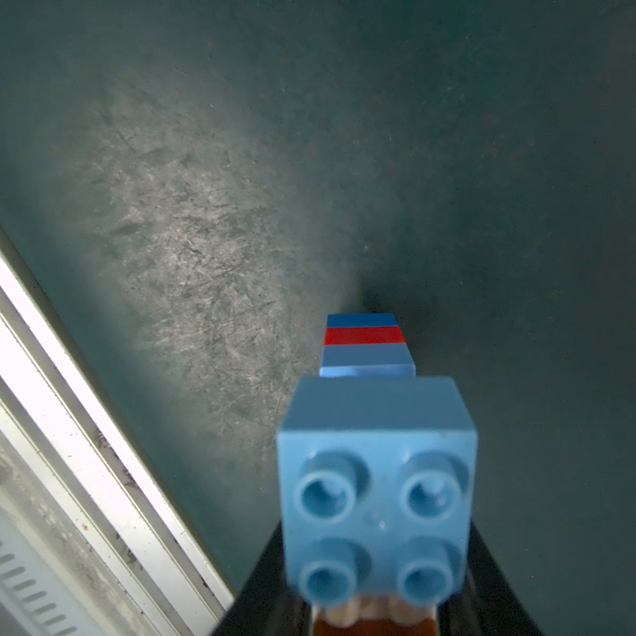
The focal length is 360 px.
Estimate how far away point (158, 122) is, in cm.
17.7
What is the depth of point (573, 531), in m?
0.266
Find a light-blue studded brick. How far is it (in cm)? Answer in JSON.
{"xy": [375, 438], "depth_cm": 5.7}
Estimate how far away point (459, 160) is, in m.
0.192
